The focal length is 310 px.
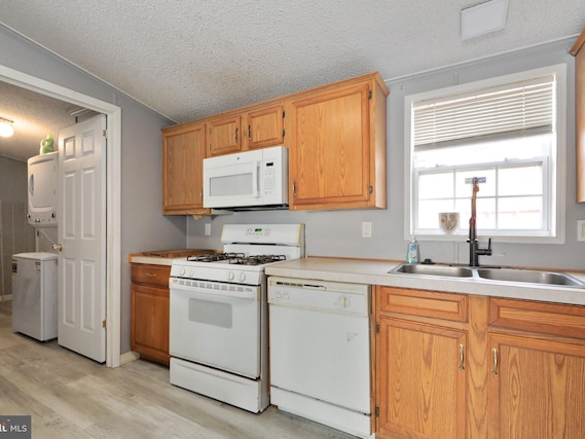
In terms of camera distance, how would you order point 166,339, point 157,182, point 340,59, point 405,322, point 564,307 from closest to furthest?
1. point 564,307
2. point 405,322
3. point 340,59
4. point 166,339
5. point 157,182

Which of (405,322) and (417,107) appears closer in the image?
(405,322)

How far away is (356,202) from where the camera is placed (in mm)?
2113

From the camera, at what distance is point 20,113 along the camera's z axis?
3.36 meters

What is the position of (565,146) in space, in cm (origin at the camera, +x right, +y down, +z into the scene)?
(158, -42, 183)

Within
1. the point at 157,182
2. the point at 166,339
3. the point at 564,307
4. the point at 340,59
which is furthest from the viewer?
the point at 157,182

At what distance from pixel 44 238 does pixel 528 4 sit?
16.6 ft

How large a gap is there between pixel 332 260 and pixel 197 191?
4.55 feet

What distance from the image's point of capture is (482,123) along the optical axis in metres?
2.08

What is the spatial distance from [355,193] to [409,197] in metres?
0.43

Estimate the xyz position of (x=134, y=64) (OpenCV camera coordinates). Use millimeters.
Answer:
(-1226, -1202, 2404)

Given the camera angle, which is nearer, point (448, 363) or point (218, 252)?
point (448, 363)

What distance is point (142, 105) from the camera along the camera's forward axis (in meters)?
2.95

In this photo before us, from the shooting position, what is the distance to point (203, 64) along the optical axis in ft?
7.62

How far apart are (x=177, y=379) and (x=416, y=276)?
6.22ft

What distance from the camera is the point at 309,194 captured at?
2.26 meters

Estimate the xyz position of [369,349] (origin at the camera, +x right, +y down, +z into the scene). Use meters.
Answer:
(0.42, 0.70, 1.69)

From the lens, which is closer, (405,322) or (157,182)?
(405,322)

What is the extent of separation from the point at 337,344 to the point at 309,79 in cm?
184

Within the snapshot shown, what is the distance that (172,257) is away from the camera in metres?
2.74

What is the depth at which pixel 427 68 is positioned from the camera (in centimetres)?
213

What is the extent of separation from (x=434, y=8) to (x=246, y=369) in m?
2.37

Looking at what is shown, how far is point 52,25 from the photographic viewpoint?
6.81ft
